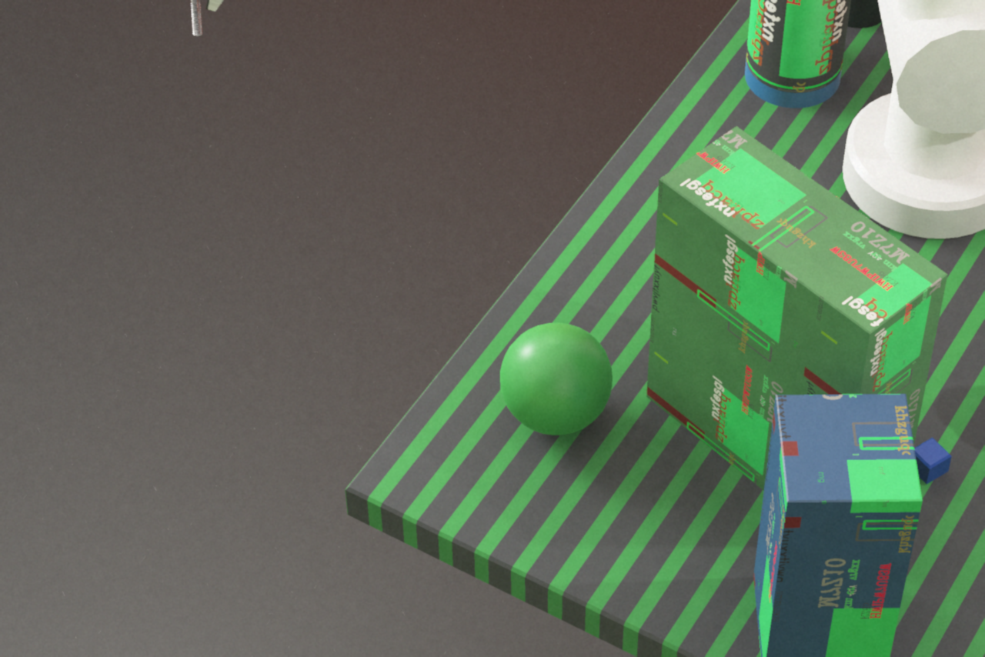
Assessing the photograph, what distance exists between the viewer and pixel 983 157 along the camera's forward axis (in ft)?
5.144

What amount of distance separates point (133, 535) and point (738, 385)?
4.250ft

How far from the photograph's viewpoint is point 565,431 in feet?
4.719

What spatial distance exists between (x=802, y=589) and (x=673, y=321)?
0.208 metres

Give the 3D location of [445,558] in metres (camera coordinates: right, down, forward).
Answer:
(-0.029, 0.142, 1.433)

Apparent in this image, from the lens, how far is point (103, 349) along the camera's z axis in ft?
8.955

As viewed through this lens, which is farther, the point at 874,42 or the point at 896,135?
the point at 874,42

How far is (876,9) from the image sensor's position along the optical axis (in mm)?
1700

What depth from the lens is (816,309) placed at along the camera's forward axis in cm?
128.4

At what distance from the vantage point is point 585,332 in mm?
1442

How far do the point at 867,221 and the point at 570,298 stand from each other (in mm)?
284

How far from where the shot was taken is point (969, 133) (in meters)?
1.532

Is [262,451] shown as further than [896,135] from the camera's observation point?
Yes

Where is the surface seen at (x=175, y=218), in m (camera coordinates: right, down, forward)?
(-0.391, -0.136, 2.869)

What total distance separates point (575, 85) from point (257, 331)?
570 mm

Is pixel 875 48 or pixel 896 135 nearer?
pixel 896 135

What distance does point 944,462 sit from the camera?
1.430m
